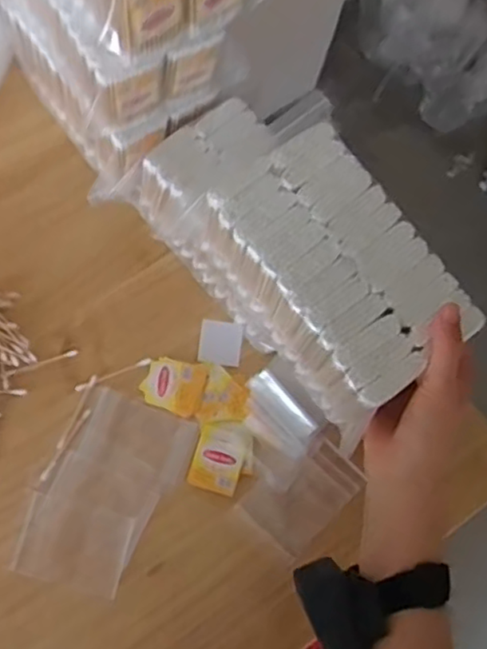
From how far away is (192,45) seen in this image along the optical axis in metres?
0.53

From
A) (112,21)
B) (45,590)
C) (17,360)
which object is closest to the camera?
(112,21)

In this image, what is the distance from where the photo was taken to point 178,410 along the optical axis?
0.57 metres

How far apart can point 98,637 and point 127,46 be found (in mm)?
460

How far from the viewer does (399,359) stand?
0.47 metres

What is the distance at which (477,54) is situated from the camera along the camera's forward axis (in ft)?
4.62

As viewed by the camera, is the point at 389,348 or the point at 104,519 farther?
the point at 104,519

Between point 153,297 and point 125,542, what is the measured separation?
230 mm

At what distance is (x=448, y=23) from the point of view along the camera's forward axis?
1.40 metres

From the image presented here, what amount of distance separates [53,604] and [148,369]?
8.62 inches

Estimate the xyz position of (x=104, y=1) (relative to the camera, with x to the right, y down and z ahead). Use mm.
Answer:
(-97, -216, 451)

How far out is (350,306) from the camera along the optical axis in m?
0.48

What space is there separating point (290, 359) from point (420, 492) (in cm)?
14.8

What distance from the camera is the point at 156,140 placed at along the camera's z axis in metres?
0.59

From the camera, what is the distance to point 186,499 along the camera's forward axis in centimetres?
54.3

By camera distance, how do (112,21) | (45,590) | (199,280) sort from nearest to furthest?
(112,21) < (45,590) < (199,280)

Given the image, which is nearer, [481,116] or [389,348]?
[389,348]

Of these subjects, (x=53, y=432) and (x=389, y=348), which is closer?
(x=389, y=348)

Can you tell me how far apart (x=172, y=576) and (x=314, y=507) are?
0.14 metres

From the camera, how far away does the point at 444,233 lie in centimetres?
150.3

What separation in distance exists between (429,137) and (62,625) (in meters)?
1.29

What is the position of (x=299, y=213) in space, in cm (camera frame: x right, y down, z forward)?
(3.9, -7.9, 48.9)

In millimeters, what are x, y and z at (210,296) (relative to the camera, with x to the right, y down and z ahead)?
(-35, -24, 621)
